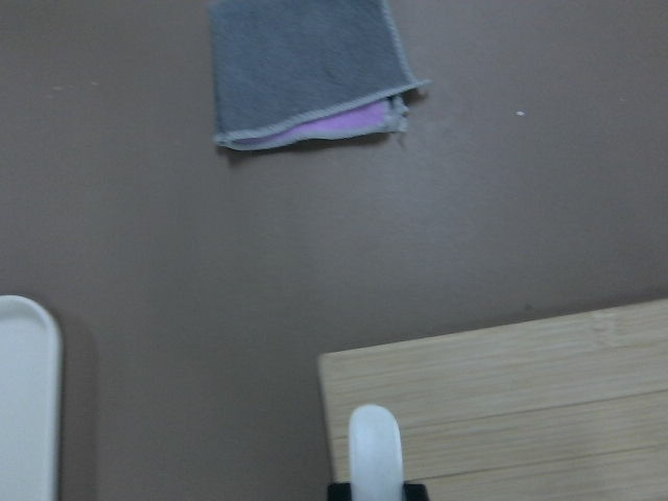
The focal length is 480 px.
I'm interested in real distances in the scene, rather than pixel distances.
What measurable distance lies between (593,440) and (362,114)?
217mm

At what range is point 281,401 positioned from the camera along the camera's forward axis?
0.26 m

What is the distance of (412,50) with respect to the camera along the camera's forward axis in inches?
12.89

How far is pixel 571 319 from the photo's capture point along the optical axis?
0.24m

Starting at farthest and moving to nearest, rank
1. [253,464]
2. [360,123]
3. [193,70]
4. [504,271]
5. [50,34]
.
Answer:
[50,34]
[193,70]
[360,123]
[504,271]
[253,464]

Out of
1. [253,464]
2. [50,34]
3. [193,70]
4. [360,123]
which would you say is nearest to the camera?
[253,464]

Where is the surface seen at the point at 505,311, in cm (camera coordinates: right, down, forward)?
(9.2, 3.4, 26.1)

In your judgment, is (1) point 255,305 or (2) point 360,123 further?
(2) point 360,123

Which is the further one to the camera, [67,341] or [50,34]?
[50,34]

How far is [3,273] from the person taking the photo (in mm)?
294

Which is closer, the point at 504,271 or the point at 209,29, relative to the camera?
the point at 504,271

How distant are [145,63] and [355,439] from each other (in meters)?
0.31

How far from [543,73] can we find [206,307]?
0.26 m

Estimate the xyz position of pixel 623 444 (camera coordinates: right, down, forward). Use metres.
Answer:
(0.132, 0.089, 0.220)

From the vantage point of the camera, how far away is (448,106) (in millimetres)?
310

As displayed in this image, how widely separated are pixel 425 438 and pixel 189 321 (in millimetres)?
143

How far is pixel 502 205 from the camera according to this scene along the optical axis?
283mm

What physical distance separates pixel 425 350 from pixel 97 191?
227mm

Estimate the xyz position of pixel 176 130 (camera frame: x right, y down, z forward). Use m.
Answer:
(-0.106, -0.079, 0.322)

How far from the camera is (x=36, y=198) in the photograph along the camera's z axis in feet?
1.02

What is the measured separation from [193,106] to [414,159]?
154 millimetres

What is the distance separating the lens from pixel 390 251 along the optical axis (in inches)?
11.01

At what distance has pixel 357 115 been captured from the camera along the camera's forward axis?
304 millimetres
